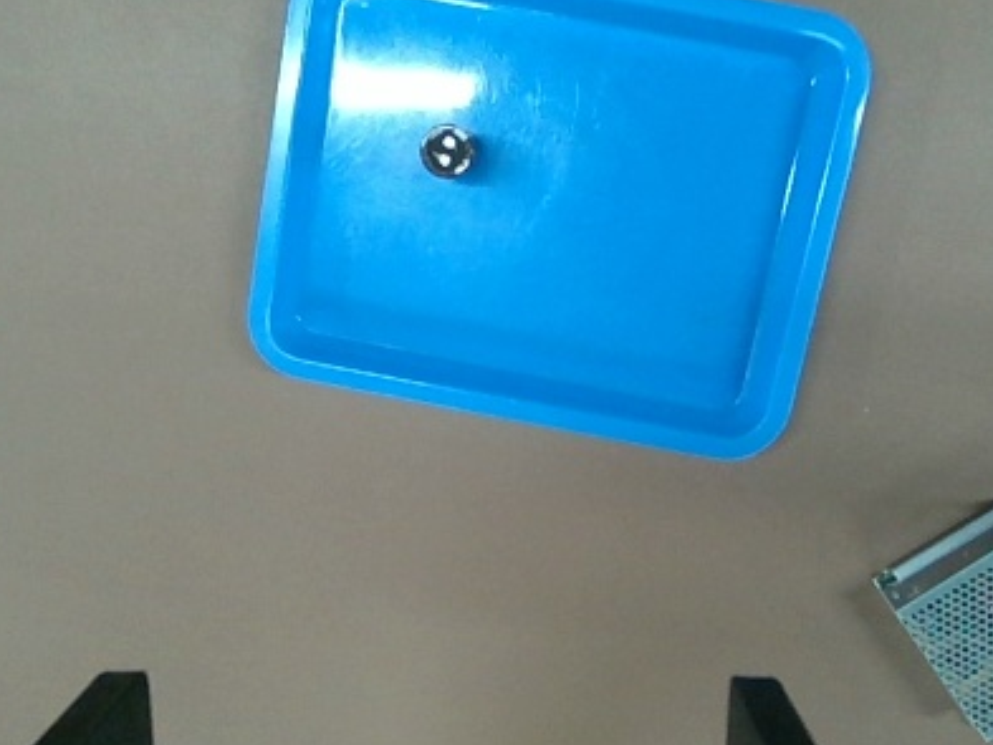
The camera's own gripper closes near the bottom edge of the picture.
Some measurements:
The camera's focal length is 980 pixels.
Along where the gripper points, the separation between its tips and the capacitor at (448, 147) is 402 mm.
